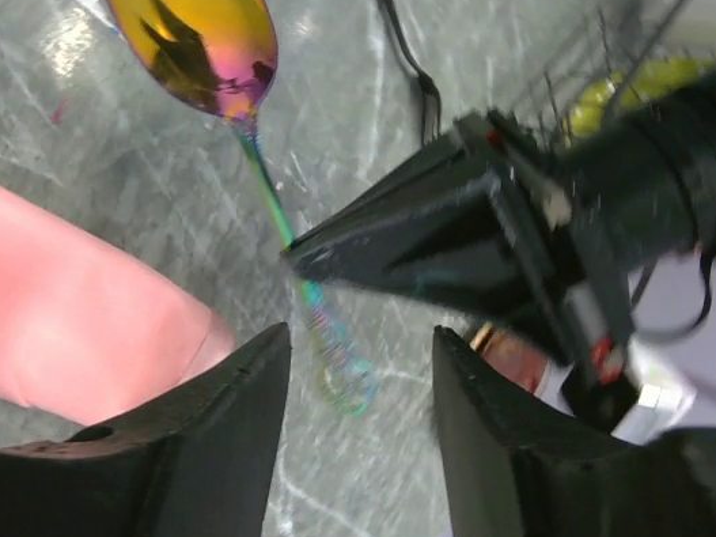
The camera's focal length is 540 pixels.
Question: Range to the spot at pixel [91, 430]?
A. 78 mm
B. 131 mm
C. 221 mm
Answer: A

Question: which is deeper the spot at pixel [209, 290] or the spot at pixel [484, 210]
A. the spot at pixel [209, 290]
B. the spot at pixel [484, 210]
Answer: A

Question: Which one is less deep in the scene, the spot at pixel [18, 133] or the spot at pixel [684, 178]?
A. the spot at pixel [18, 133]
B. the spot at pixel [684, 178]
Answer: B

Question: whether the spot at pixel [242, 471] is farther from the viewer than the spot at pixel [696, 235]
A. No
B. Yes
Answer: A

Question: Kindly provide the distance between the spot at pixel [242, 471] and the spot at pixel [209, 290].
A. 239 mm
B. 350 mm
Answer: A

